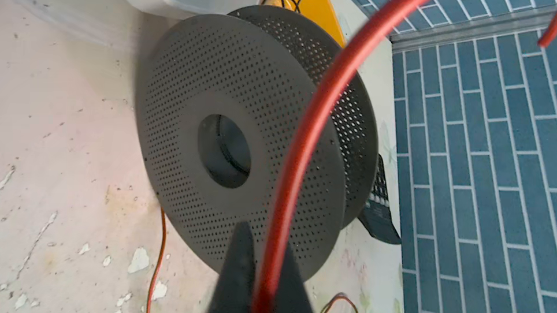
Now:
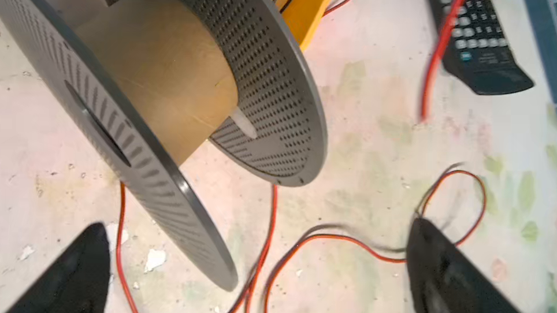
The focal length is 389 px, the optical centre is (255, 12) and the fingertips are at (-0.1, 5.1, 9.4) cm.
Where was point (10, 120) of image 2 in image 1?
[105, 133]
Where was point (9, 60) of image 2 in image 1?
[118, 86]
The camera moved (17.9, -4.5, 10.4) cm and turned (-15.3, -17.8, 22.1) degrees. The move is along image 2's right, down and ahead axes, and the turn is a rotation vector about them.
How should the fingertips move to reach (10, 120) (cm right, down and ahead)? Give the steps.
Same point in image 1: (105, 133)
Lens distortion: small
Without the rotation = (105, 133) rotated by (15.3, 17.8, -22.1) degrees = (266, 44)
Disparity in x = 266 − 10 = 256 px
Pixels from centre = 266 − 255 = 11 px
Depth = (focal length × move right − pixels from centre × move ahead) / disparity = (389 × 17.9 − 11 × 10.4) / 256 = (6963.1 − 114.4) / 256 = 6848.7 / 256 = 26.8 cm
Right of the camera ≈ -16.9 cm
Down from the camera ≈ 6.9 cm
Offset = (right, down, depth) − fingertips = (-16.9, 6.9, 26.8) − (-0.1, 5.1, 9.4) = (-16.8, 1.8, 17.4) cm
Would closing now pinch that exact spot? no
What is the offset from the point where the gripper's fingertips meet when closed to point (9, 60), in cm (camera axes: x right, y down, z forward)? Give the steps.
Same point in image 1: (118, 86)
Lens distortion: small
Without the rotation = (118, 86) rotated by (15.3, 17.8, -22.1) degrees = (259, 2)
Disparity in x = 259 − 9 = 250 px
Pixels from centre = 259 − 255 = 4 px
Depth = (focal length × move right − pixels from centre × move ahead) / disparity = (389 × 17.9 − 4 × 10.4) / 250 = (6963.1 − 41.6) / 250 = 6921.5 / 250 = 27.7 cm
Right of the camera ≈ -17.5 cm
Down from the camera ≈ 3.2 cm
Offset = (right, down, depth) − fingertips = (-17.5, 3.2, 27.7) − (-0.1, 5.1, 9.4) = (-17.4, -1.9, 18.3) cm
Would closing now pinch that exact spot? no
